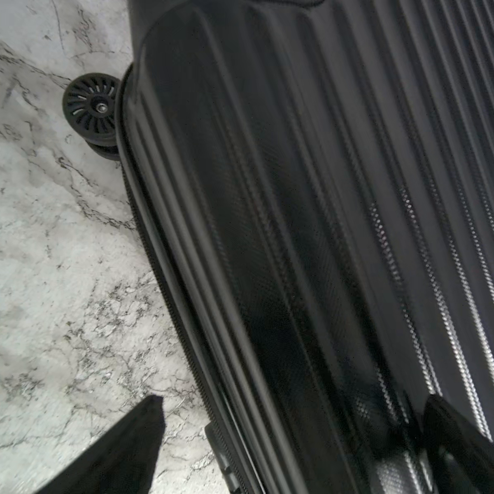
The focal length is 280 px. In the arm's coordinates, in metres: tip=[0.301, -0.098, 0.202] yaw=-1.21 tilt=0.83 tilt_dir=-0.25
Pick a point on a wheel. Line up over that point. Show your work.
Wheel: pixel (92, 107)
Where the gripper would land: (284, 407)
Gap right in the image ~ -0.077 m
Gap up in the image ~ 0.166 m
Image right, in the arm's axes = (cos(yaw), sin(yaw)) = (cos(-1.21), sin(-1.21)) = (0.353, -0.936)
Image up, in the arm's axes = (-sin(yaw), cos(yaw)) = (0.936, 0.353)
Move = gap right * image right + gap up * image up = -0.077 * (0.353, -0.936) + 0.166 * (0.936, 0.353) = (0.128, 0.131) m
Target = tip + move = (0.301, -0.098) + (0.128, 0.131) = (0.429, 0.033) m
Distance to move = sqrt(0.128**2 + 0.131**2) = 0.183 m
Lined up to begin with (within 0.02 m)? 0.183 >= 0.02, so no
